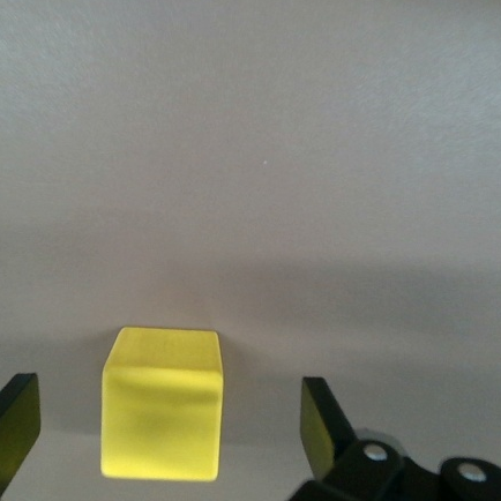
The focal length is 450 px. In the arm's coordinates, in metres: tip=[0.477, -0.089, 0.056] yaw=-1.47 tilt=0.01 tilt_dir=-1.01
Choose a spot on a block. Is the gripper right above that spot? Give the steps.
Block: pixel (163, 376)
Spot straight below the gripper: (176, 363)
Offset right in the image ≈ -0.005 m
Offset up in the image ≈ -0.002 m
Image right, in the arm's axes = (cos(yaw), sin(yaw)) = (cos(-1.47), sin(-1.47)) = (0.101, -0.995)
Image up, in the arm's axes = (-sin(yaw), cos(yaw)) = (0.995, 0.101)
Move = offset right * image right + offset up * image up = -0.005 * (0.101, -0.995) + (-0.002) * (0.995, 0.101) = (-0.002, 0.005) m
New position = tip + move = (0.477, -0.089) + (-0.002, 0.005) = (0.475, -0.084) m
Distance to move = sqrt((-0.002)^2 + 0.005^2) = 0.005 m
Lined up (within 0.02 m)? 0.005 < 0.02, so yes
